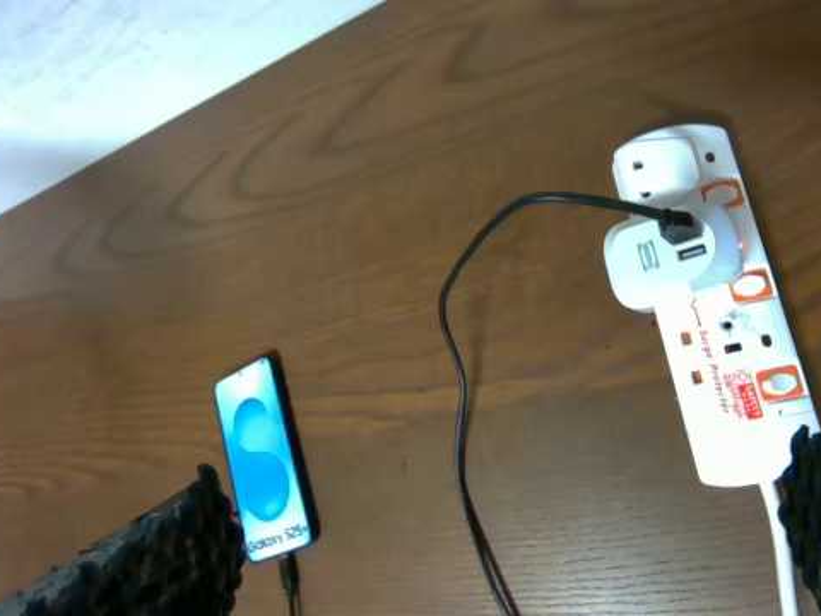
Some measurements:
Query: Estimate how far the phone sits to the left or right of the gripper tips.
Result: Left 17.7 cm.
